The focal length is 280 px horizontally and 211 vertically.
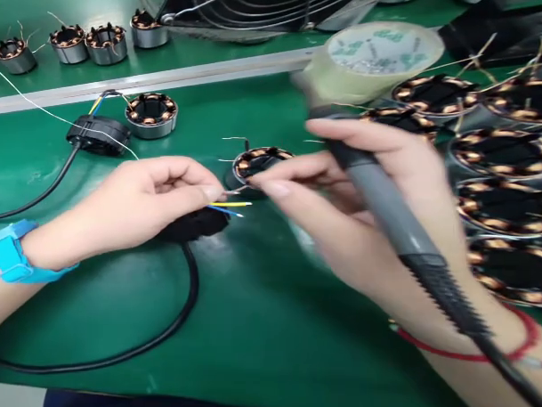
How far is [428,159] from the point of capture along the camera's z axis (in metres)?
0.19

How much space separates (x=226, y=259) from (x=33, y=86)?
1.335 feet

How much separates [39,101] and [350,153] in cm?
31.6

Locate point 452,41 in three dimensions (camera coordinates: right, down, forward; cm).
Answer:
(15.9, -21.4, 40.5)

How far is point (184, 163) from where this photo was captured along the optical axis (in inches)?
7.65

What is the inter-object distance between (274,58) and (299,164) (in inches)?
9.96

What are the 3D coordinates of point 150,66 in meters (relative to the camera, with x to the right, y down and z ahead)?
(-0.138, -0.268, 0.384)

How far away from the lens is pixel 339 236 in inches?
7.65

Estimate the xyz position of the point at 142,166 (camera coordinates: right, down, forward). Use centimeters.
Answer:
(-6.7, -2.8, 17.2)

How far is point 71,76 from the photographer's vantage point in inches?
12.78

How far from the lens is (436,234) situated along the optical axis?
0.19 metres

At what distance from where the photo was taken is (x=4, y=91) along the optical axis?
0.29m

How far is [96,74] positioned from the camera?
13.30 inches

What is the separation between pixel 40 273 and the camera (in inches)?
5.82

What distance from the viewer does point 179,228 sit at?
0.685ft
